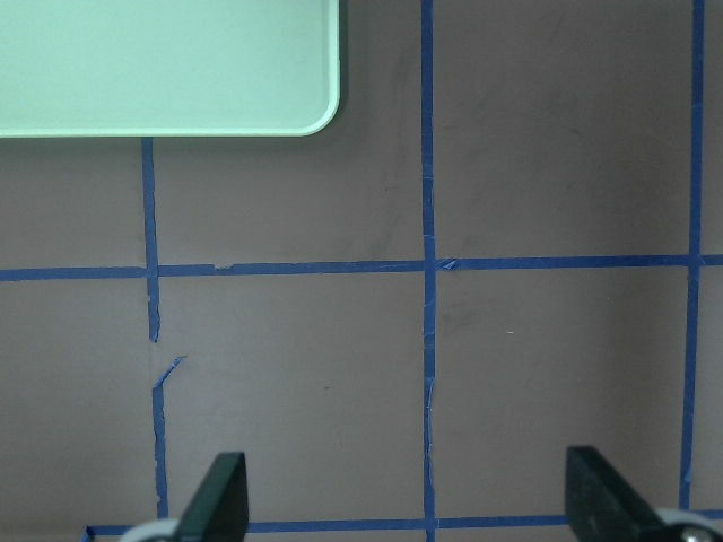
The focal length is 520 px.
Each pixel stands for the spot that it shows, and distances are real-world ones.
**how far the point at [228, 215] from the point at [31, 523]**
Around 33.4 centimeters.

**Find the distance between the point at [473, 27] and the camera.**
Around 44.5 centimeters.

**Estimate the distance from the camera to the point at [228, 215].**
Around 45.4 centimeters.

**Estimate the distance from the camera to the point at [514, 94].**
Around 44.9 centimeters.

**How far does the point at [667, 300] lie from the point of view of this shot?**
Around 46.5 centimeters.

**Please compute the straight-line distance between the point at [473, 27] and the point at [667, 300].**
Around 29.3 centimeters.

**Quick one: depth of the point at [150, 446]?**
Around 46.8 centimeters.

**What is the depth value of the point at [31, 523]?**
Around 47.2 centimeters.

